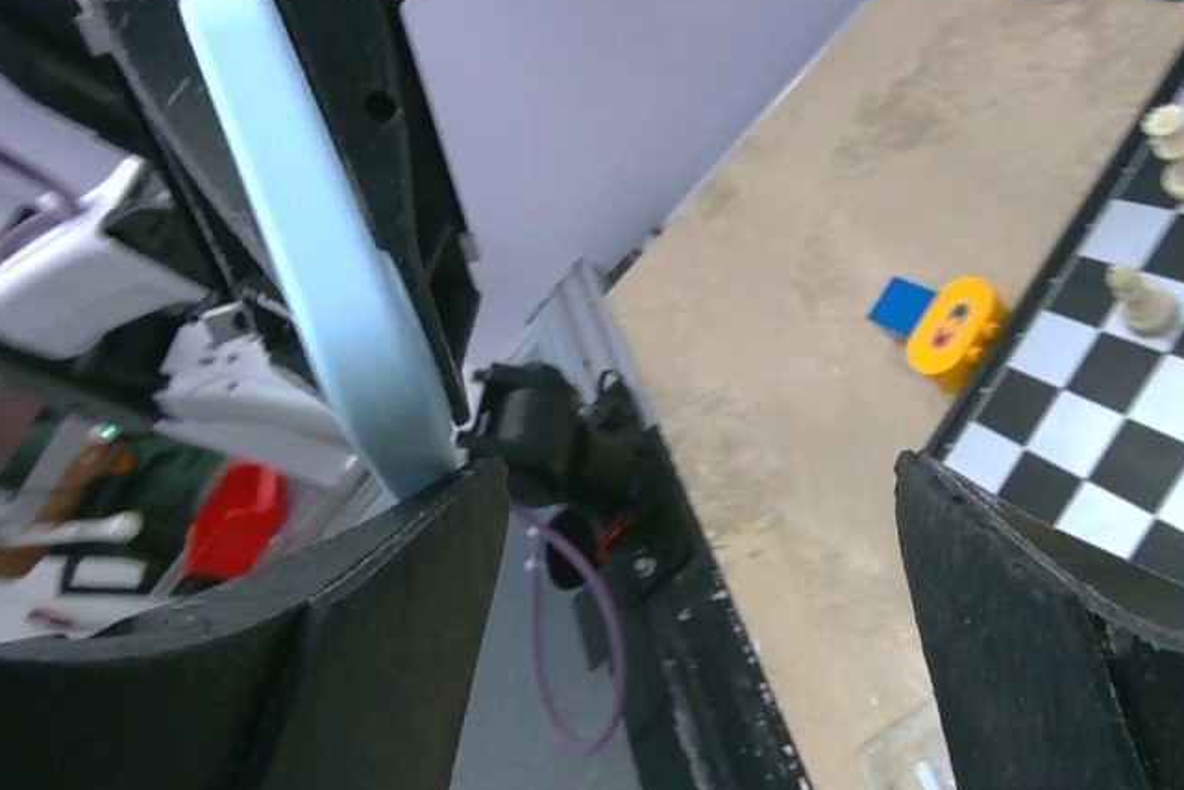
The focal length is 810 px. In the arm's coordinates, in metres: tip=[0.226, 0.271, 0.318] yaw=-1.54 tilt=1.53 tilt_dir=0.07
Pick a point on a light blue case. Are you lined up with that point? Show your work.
Light blue case: at (356, 320)
Spot straight below the gripper: (690, 510)
Error right in the picture: about 0.009 m (measured in the arm's xy plane; from this camera angle, the point appears left of the landing spot)
Error up in the picture: about -0.007 m (measured in the arm's xy plane; from this camera angle, the point appears above the landing spot)
Picture right, in the arm's axes = (cos(yaw), sin(yaw)) = (cos(-1.54), sin(-1.54)) = (0.031, -1.000)
Picture up, in the arm's axes = (-sin(yaw), cos(yaw)) = (1.000, 0.031)
Move = error right * picture right + error up * picture up = 0.009 * (0.031, -1.000) + (-0.007) * (1.000, 0.031) = (-0.007, -0.009) m
Goal = tip + move = (0.226, 0.271) + (-0.007, -0.009) = (0.219, 0.262) m
Length of the move = sqrt((-0.007)^2 + (-0.009)^2) = 0.011 m
Lined up (within 0.02 m)? 0.011 < 0.02, so yes
